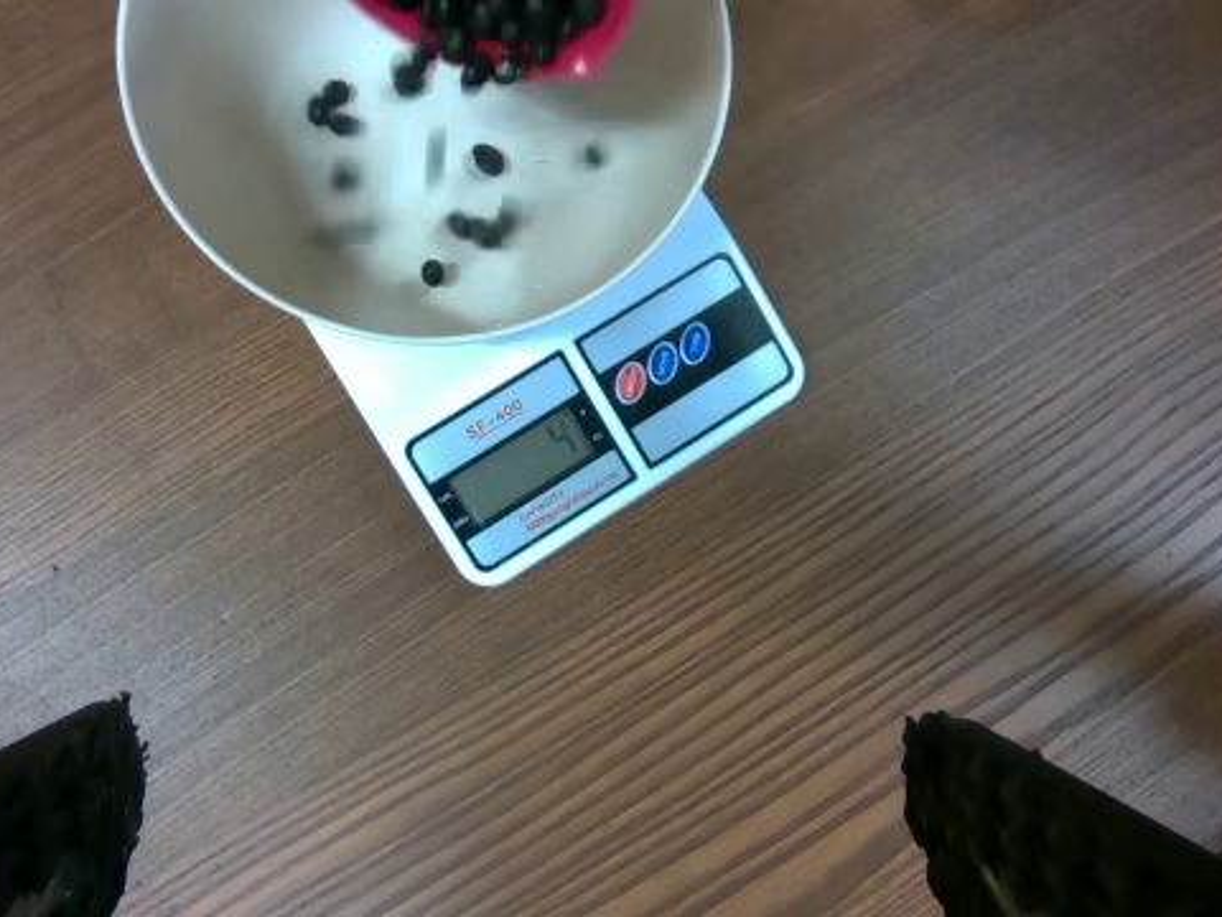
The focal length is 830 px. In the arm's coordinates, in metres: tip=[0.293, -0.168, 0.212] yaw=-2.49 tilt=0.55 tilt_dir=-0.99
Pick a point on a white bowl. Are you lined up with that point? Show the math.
White bowl: pixel (225, 138)
Where the gripper would land: (514, 600)
Gap right in the picture ~ -0.094 m
Gap up in the picture ~ 0.150 m
Picture right, in the arm's axes = (cos(yaw), sin(yaw)) = (cos(-2.49), sin(-2.49)) = (-0.795, -0.606)
Picture up, in the arm's axes = (-sin(yaw), cos(yaw)) = (0.606, -0.795)
Move = gap right * picture right + gap up * picture up = -0.094 * (-0.795, -0.606) + 0.150 * (0.606, -0.795) = (0.166, -0.062) m
Target = tip + move = (0.293, -0.168) + (0.166, -0.062) = (0.459, -0.230) m
Length of the move = sqrt(0.166**2 + (-0.062)**2) = 0.177 m
Lined up (within 0.02 m)? 0.177 >= 0.02, so no
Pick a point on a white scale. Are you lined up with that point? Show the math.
White scale: pixel (607, 411)
Where the gripper would land: (514, 600)
Gap right in the picture ~ 0.033 m
Gap up in the picture ~ 0.071 m
Picture right, in the arm's axes = (cos(yaw), sin(yaw)) = (cos(-2.49), sin(-2.49)) = (-0.795, -0.606)
Picture up, in the arm's axes = (-sin(yaw), cos(yaw)) = (0.606, -0.795)
Move = gap right * picture right + gap up * picture up = 0.033 * (-0.795, -0.606) + 0.071 * (0.606, -0.795) = (0.017, -0.076) m
Target = tip + move = (0.293, -0.168) + (0.017, -0.076) = (0.310, -0.244) m
Length of the move = sqrt(0.017**2 + (-0.076)**2) = 0.078 m
Lined up (within 0.02 m)? 0.078 >= 0.02, so no
